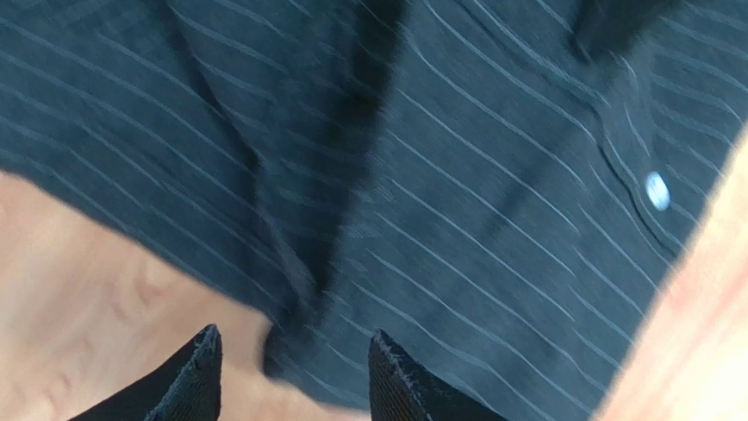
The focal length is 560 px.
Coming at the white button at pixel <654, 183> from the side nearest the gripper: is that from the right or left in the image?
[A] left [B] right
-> A
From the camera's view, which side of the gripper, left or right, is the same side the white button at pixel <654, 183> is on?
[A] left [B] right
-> B
